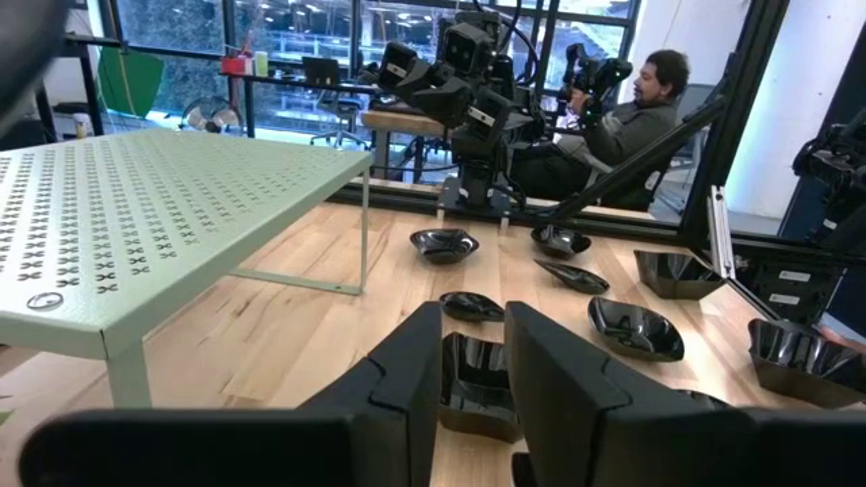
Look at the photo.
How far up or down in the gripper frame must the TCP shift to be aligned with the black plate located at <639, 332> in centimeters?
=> Down by 16.1 centimetres.
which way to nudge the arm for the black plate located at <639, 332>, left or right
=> Right.
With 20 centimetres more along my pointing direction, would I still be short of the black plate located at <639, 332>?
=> Yes.
